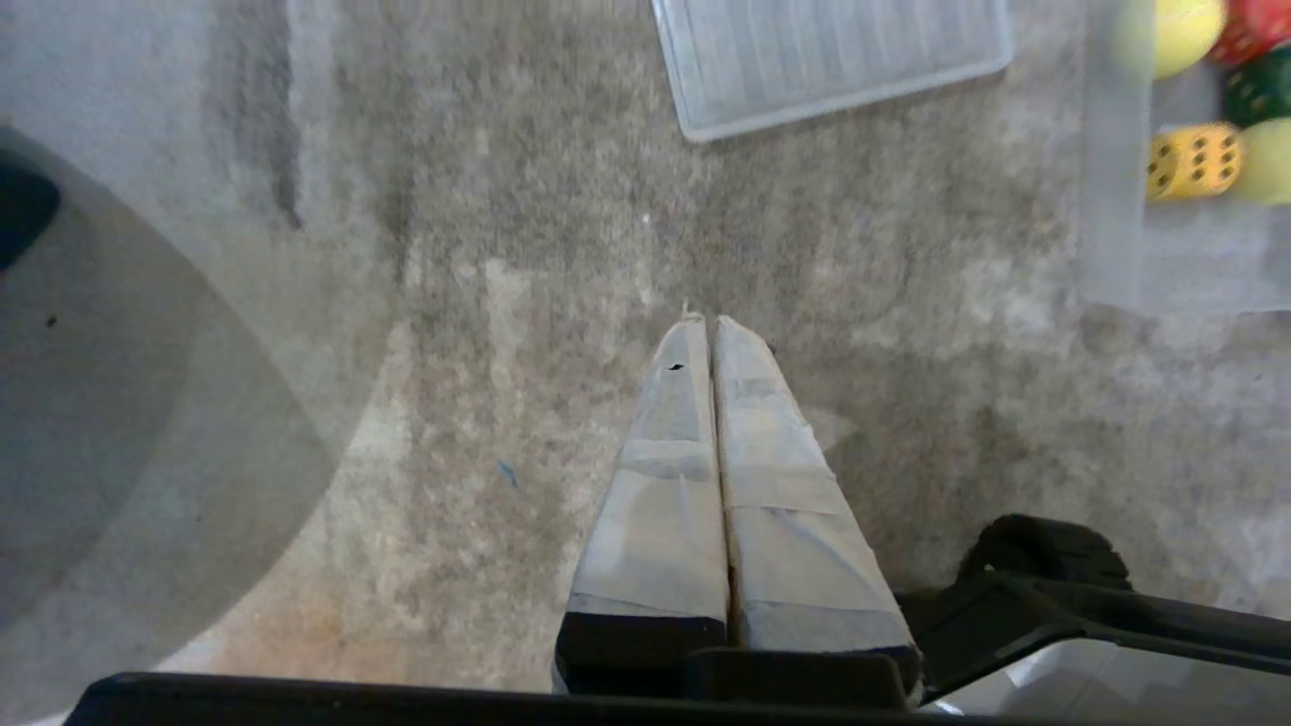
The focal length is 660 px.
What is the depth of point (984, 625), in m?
0.360
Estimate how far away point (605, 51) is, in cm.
52.8
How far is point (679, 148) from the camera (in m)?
0.538
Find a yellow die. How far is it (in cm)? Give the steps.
Pixel: (1192, 162)
Edge pixels: (1190, 126), (1197, 197)
Apparent size = sqrt((1197 - 1190)**2 + (197 - 126)**2) = 71 px
Physical size ~ 5.3 cm
Distance = focal length * physical size / apparent size = 660 * 5.3 / 71 = 49.3 cm
